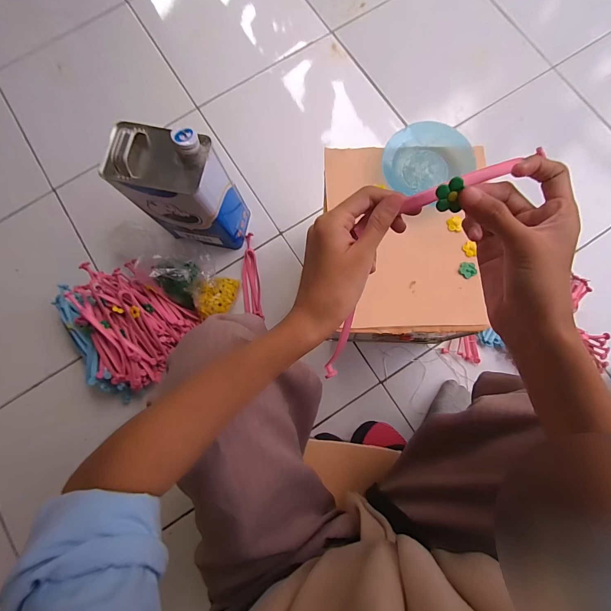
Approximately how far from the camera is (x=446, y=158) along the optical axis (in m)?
0.458

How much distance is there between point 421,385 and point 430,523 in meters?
0.310

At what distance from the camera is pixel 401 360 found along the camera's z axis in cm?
65.3

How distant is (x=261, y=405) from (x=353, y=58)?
34.47 inches

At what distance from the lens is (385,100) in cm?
76.3

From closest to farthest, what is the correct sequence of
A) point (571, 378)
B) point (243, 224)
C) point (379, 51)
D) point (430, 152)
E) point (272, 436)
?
1. point (571, 378)
2. point (272, 436)
3. point (430, 152)
4. point (243, 224)
5. point (379, 51)

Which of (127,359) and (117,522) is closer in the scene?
(117,522)

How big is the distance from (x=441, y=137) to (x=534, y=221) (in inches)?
11.81

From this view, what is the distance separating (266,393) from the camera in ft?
1.012

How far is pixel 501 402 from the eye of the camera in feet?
1.026

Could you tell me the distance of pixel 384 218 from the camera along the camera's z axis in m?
0.228

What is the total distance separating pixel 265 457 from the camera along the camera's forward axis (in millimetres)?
311

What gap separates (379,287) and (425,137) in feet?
0.755

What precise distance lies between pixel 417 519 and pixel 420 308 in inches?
10.34

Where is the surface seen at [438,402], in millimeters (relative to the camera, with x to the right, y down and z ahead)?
(266, 194, 611)

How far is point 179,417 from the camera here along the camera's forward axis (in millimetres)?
238

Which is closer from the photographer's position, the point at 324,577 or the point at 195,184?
the point at 324,577

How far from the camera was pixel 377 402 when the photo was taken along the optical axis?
2.113 feet

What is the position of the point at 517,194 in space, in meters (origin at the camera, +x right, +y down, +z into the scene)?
(0.156, -0.081, 0.225)

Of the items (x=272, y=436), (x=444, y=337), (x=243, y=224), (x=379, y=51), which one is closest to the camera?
(x=272, y=436)

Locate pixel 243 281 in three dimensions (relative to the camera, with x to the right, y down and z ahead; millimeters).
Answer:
(-134, -53, 713)

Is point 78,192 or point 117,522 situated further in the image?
point 78,192

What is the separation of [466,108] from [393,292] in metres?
0.601
